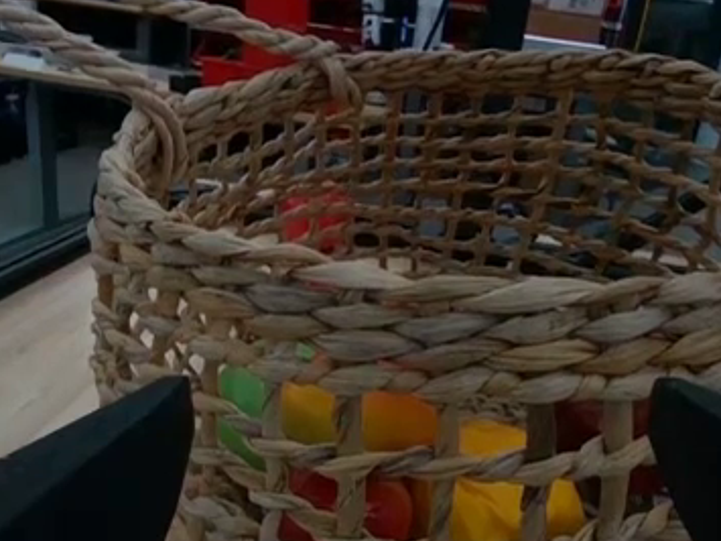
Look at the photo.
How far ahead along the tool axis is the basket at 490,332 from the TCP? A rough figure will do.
4 cm.
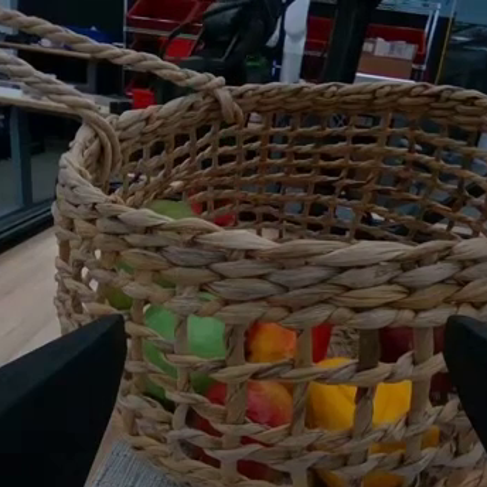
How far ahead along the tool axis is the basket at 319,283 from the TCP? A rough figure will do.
4 cm.
